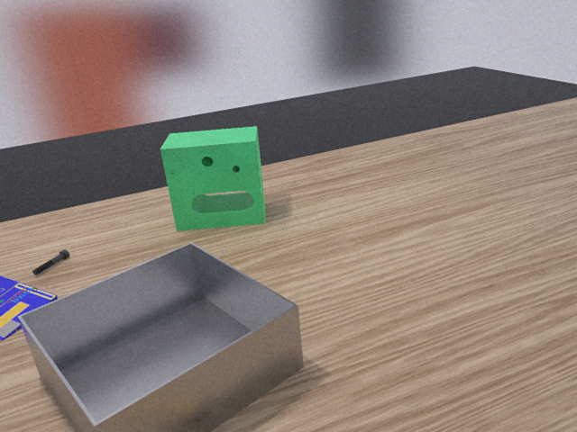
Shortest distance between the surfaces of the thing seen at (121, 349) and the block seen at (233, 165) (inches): 6.6 inches
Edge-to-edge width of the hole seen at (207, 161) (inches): 0.6 inches
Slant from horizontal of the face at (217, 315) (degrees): 0°
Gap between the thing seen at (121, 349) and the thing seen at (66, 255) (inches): 7.4 inches
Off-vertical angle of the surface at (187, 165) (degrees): 0°
